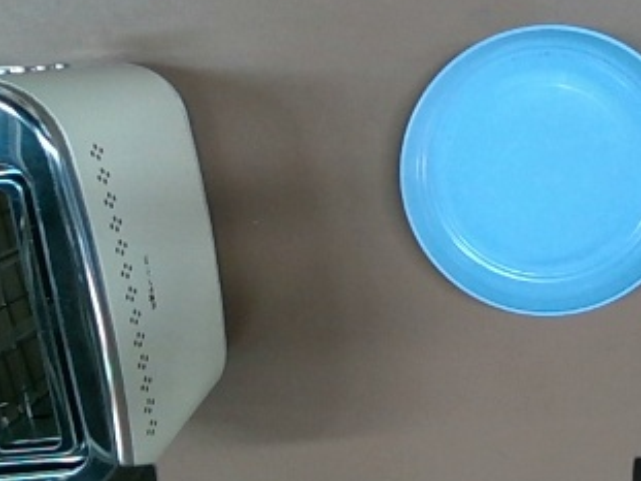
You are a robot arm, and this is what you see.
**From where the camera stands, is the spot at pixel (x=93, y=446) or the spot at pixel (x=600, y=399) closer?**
The spot at pixel (x=93, y=446)

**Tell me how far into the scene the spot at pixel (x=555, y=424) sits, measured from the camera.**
Approx. 58.5 centimeters

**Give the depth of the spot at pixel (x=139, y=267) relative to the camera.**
Approx. 47.1 centimeters

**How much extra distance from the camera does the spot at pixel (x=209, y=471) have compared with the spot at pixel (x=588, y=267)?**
Approx. 11.4 centimeters

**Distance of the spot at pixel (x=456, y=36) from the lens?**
Approx. 52.6 centimeters

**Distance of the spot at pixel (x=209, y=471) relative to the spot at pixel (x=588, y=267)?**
Approx. 33.1 centimeters

